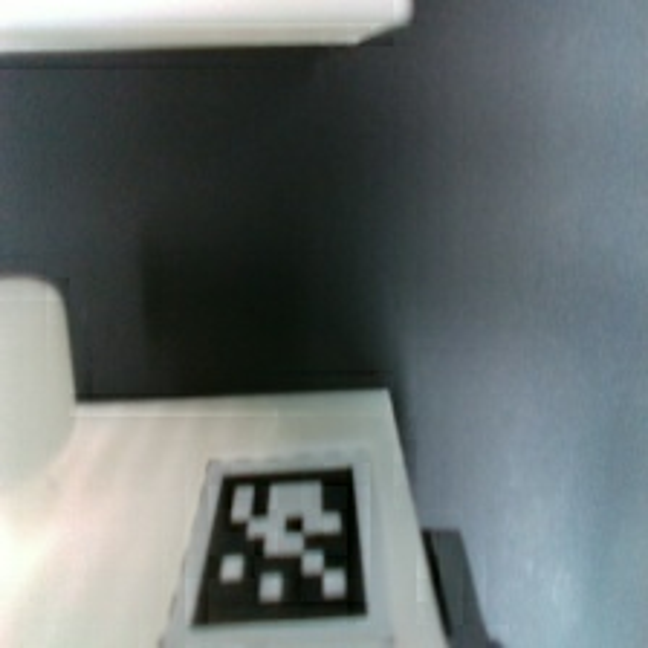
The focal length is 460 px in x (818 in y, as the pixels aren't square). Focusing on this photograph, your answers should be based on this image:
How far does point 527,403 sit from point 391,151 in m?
0.04

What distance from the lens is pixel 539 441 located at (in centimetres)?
8.7

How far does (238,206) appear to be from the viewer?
0.08m

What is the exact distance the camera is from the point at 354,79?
2.97 inches

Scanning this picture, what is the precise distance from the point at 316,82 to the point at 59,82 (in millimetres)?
42

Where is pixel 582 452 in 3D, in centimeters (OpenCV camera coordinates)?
(4.9, 1.4, 8.8)

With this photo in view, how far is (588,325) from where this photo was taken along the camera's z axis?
0.08 metres

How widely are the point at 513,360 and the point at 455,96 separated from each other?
2.9 centimetres

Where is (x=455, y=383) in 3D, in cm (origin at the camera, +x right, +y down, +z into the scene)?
(2.4, 0.7, 8.5)

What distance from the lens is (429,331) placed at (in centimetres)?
8.3

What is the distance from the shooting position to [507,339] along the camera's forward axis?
0.274 feet

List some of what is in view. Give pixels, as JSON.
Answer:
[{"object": "tray", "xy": [131, 478]}]

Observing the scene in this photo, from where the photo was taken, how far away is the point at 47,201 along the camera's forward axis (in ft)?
0.26

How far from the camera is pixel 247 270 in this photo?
80 millimetres
